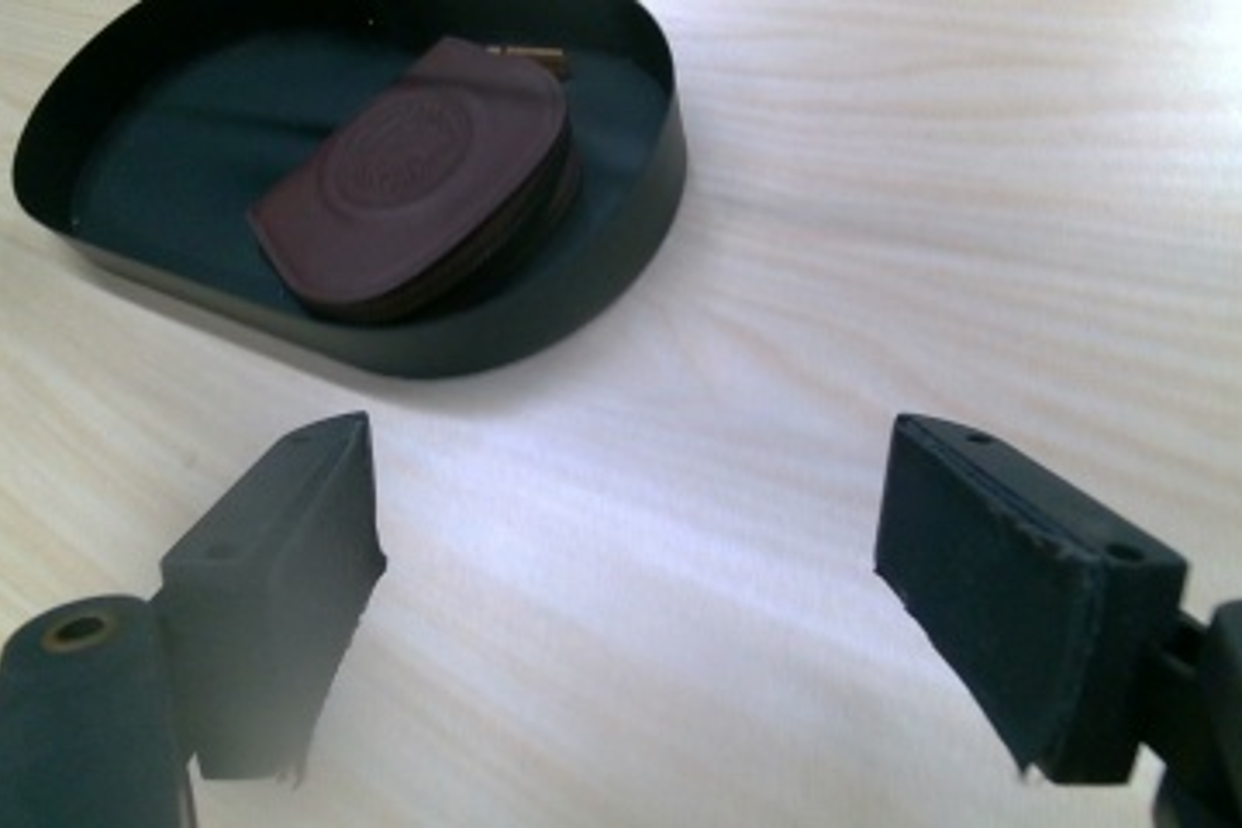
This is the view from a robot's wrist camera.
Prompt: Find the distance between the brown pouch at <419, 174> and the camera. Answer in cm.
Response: 23.7 cm

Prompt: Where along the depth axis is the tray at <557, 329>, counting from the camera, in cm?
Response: 22.2 cm

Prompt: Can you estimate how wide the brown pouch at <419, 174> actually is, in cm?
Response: 10.6 cm

